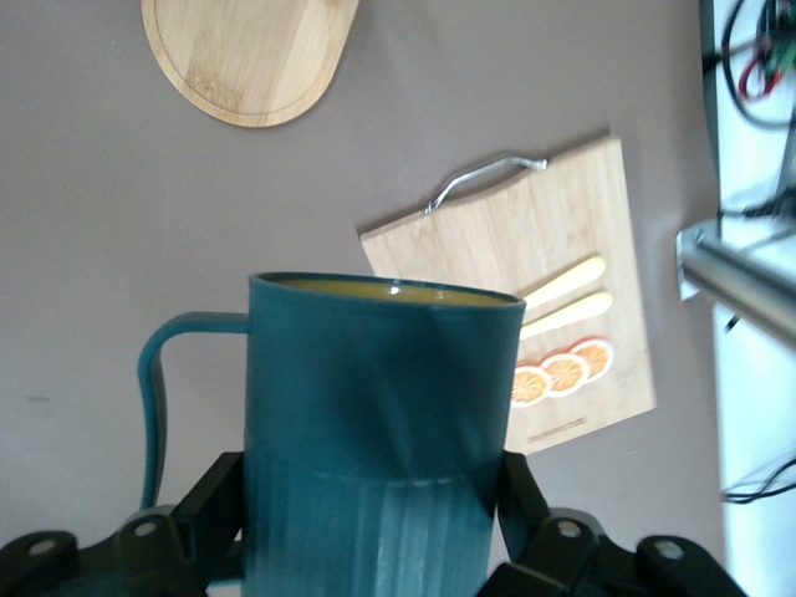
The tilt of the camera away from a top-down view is 28°.
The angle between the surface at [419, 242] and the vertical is 90°.
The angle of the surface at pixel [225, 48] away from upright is 89°.
